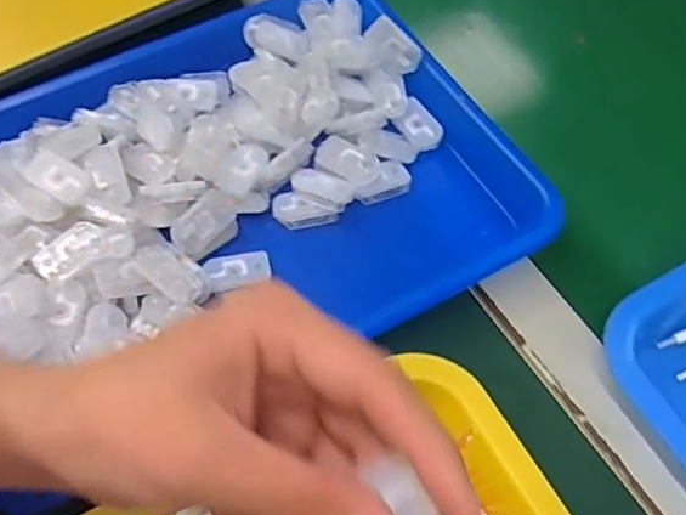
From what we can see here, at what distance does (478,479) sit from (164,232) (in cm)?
20.5

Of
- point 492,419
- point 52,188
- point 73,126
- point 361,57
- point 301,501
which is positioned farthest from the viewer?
point 361,57

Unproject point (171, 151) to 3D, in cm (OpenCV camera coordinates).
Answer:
(-10.0, -6.2, 39.4)

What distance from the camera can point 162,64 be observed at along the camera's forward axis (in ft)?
1.435

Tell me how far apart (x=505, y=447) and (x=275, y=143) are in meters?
0.215

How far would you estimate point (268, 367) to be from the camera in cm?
18.2

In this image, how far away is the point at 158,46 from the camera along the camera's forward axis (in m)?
0.438

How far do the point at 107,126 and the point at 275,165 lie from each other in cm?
10.2

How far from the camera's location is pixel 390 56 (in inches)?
17.24

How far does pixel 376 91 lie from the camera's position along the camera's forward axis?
17.80 inches

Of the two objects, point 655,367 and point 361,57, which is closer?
point 655,367

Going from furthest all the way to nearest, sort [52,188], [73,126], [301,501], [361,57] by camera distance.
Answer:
[361,57], [73,126], [52,188], [301,501]

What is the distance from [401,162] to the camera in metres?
0.419

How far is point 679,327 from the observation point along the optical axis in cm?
37.2

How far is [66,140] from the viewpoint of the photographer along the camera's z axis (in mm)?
392

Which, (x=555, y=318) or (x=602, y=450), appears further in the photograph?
(x=555, y=318)

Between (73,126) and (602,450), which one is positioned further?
(73,126)

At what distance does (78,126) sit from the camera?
400 millimetres

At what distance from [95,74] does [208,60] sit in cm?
7.3

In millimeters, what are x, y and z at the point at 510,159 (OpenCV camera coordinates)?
(98, -57, 402)

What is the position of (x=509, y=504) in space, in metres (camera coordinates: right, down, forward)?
(0.074, 0.110, 0.302)

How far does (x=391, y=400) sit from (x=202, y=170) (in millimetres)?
248

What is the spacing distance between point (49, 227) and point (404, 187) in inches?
8.00
